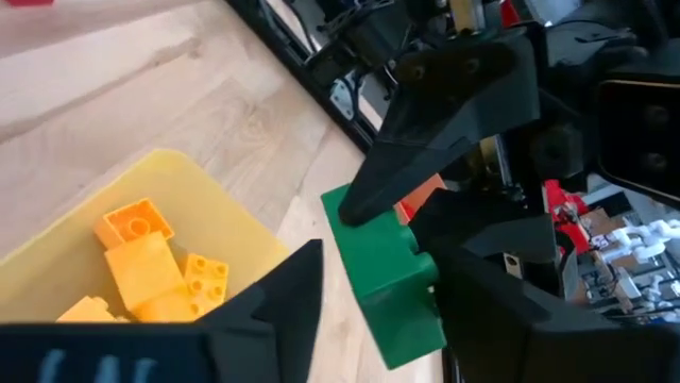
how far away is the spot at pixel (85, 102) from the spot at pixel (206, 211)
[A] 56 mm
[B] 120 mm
[B] 120 mm
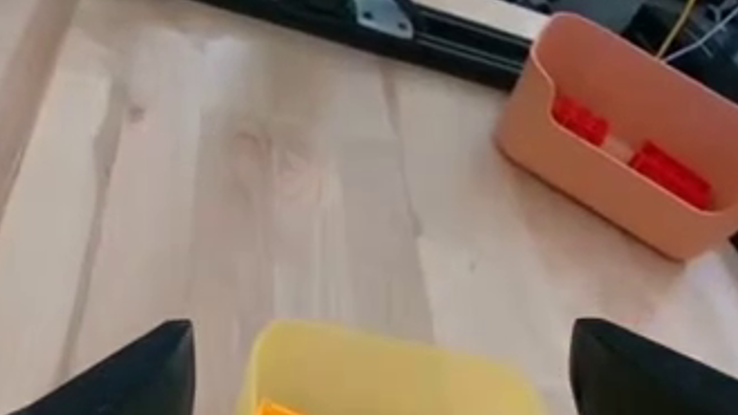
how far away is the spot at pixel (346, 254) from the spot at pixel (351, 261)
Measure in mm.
6 mm
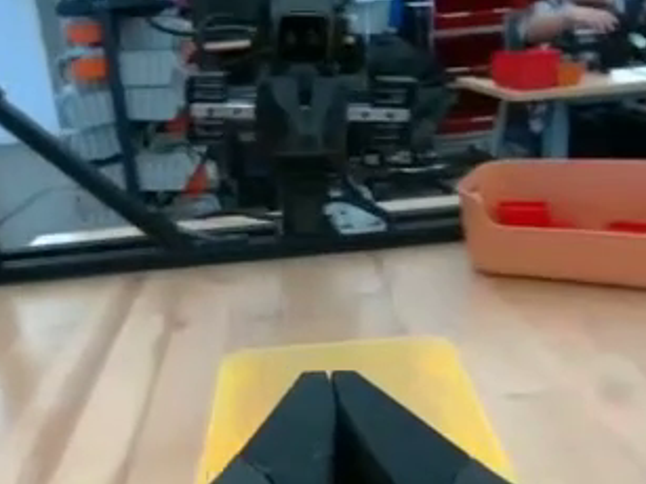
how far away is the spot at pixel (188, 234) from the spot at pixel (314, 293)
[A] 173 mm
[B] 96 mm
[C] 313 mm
[A] 173 mm
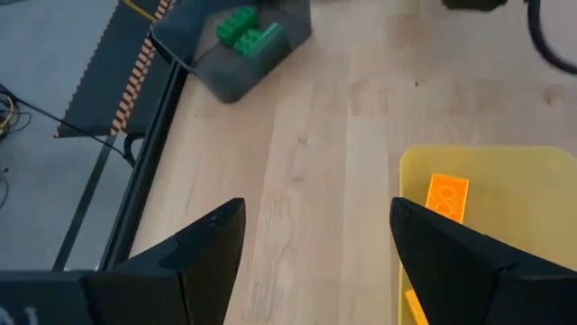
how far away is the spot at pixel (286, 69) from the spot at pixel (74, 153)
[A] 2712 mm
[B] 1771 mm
[B] 1771 mm
